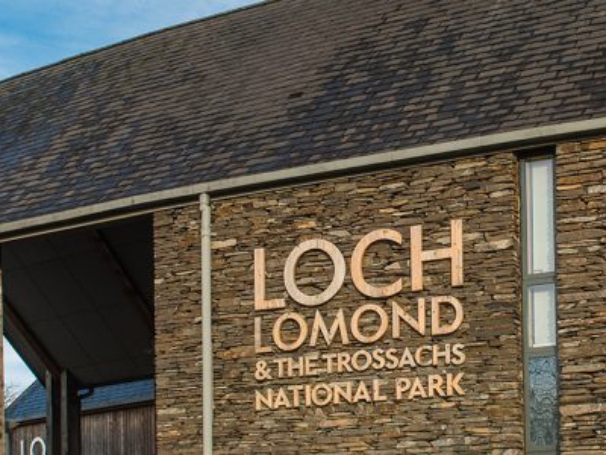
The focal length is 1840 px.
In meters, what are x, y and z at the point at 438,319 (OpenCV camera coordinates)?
(1.28, 0.86, 17.30)

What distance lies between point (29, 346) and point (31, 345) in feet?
0.35

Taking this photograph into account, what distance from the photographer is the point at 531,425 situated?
16.8 metres

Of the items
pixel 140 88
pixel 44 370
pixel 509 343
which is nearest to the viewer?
pixel 509 343

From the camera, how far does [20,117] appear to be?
24172 millimetres

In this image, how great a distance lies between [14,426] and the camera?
93.9 feet

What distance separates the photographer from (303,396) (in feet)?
59.8

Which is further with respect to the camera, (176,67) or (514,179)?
(176,67)

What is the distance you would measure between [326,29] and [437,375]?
18.8 feet

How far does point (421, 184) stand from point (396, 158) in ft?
1.15

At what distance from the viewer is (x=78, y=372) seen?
26.9 m

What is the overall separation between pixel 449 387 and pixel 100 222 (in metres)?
4.86

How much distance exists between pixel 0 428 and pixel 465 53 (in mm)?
7148

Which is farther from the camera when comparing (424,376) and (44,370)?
(44,370)

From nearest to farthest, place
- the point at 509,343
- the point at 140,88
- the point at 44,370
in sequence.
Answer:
the point at 509,343 < the point at 140,88 < the point at 44,370

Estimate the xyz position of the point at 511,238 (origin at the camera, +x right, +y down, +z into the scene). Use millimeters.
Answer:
(1933, 106, 17002)

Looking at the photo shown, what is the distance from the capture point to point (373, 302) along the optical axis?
1783 cm

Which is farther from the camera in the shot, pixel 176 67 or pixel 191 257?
pixel 176 67

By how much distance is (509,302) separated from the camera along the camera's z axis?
16925 millimetres

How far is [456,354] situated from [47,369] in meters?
11.2

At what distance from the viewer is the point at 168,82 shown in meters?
22.4

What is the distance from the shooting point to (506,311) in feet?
55.5

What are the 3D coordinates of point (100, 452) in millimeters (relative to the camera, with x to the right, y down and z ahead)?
(-2929, 3263, 26856)
